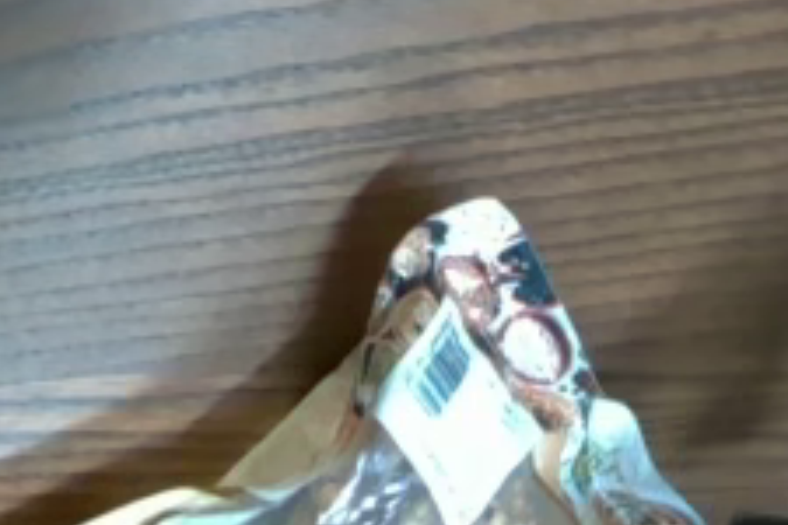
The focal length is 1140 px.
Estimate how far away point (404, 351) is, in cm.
28.5
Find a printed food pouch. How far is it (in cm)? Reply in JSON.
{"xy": [446, 505], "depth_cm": 28.6}
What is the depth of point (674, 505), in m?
0.322
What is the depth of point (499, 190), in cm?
32.2
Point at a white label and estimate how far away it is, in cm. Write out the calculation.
Pixel: (460, 428)
Opposite edges: (406, 355), (499, 488)
Apparent size = sqrt((499 - 406)^2 + (488 - 355)^2) = 162 px
Real size: about 4.2 cm
Distance = focal length * real size / apparent size = 1140 * 4.2 / 162 = 29.6 cm
